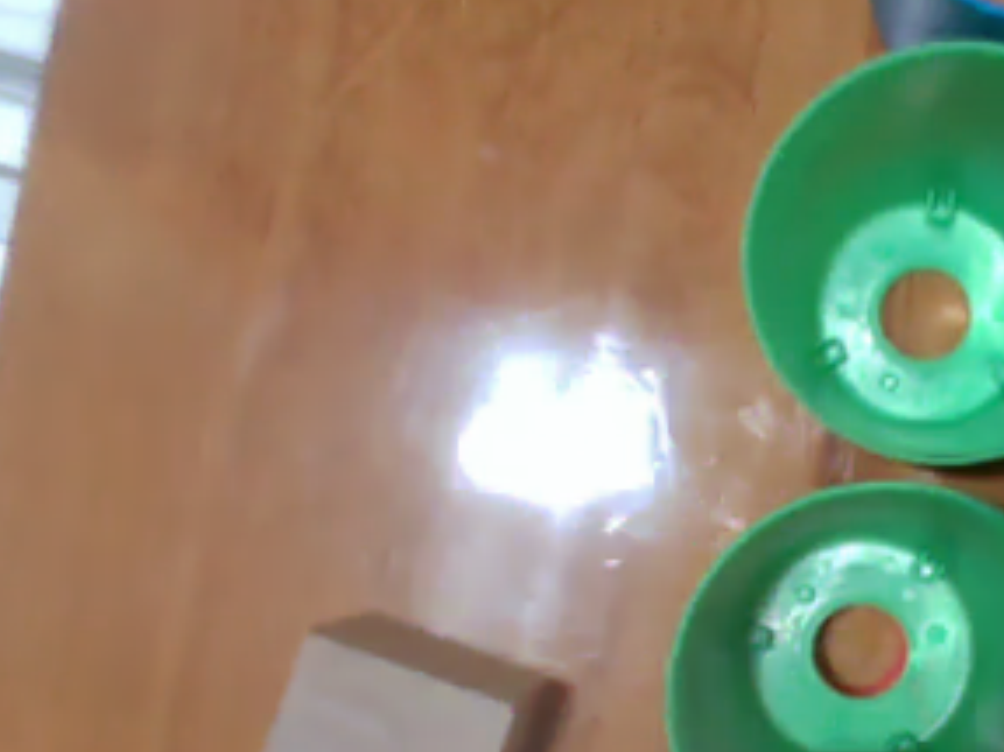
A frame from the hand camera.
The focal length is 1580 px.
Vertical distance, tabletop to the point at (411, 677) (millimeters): 52
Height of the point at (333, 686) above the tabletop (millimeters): 53
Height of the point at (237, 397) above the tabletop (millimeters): 0
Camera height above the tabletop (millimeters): 387
